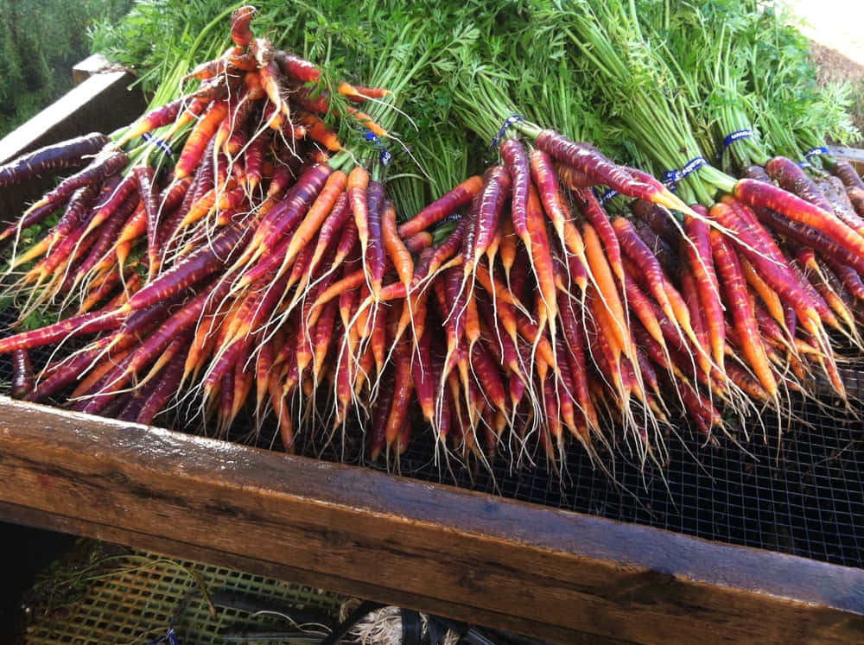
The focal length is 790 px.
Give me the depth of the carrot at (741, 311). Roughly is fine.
About 707 mm.
